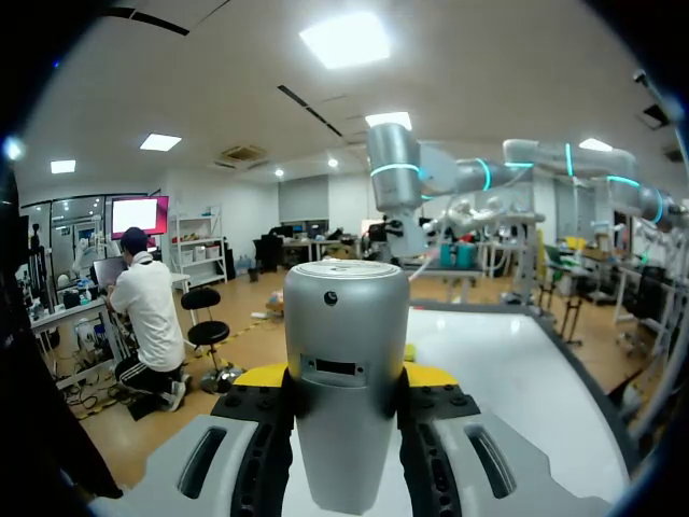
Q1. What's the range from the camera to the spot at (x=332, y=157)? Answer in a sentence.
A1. The z-distance from the camera to the spot at (x=332, y=157) is 433 centimetres.

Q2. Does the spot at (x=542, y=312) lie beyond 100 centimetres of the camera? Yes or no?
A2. yes

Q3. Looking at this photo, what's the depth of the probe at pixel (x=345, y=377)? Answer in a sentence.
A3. From the lens, the probe at pixel (x=345, y=377) is about 7 centimetres away.

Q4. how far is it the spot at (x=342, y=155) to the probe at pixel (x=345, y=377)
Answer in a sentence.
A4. The probe at pixel (x=345, y=377) lies at a distance from the spot at (x=342, y=155) of about 472 centimetres.

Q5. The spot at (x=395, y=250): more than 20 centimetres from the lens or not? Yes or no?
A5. yes

